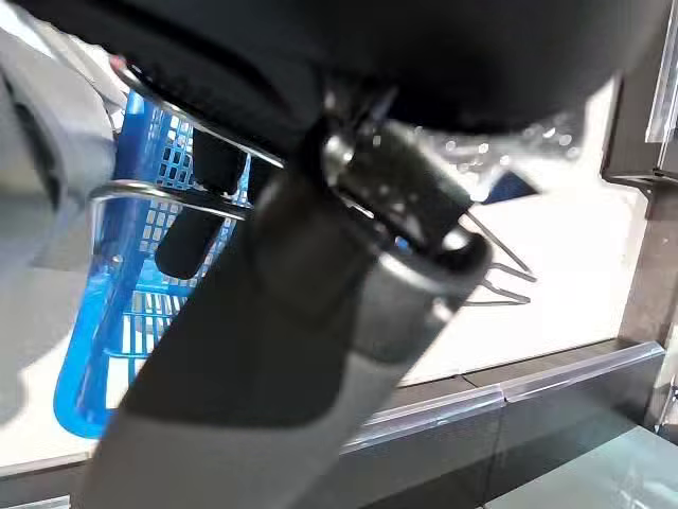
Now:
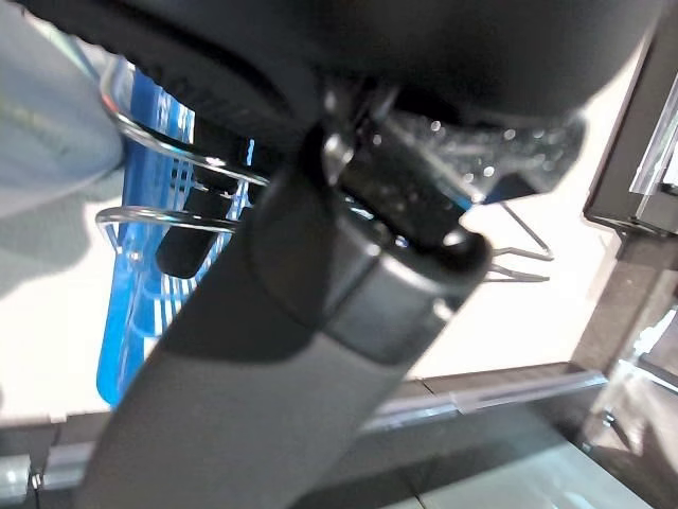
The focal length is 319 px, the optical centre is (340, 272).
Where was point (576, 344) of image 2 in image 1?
[621, 317]
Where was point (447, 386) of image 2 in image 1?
[490, 378]
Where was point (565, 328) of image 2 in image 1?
[607, 301]
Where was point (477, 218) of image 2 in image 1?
hidden
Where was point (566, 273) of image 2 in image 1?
[595, 241]
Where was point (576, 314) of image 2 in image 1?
[617, 284]
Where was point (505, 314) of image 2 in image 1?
[539, 293]
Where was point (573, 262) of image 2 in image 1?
[601, 229]
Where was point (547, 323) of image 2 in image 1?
[586, 298]
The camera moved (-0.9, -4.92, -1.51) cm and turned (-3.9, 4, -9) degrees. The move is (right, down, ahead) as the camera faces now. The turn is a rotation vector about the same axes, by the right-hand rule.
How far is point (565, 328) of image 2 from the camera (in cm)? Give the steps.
In image 1: (607, 301)
Lens distortion: small
Without the rotation = (607, 301) rotated by (3.9, -4, 9) degrees = (564, 316)
Parallax in y = 316 − 328 = -12 px
Pixels from centre = 316 − 272 = 44 px
Depth = (focal length × move down − pixels from centre × move ahead) / parallax = (319 × (-4.92) − 44 × (-1.51)) / (-12) = (-1569.48 − (-66.44)) / (-12) = -1503.04 / (-12) = 125.3 cm
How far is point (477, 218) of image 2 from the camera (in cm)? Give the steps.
In image 1: hidden, so can't triangulate
Depth ≈ 82.3 cm
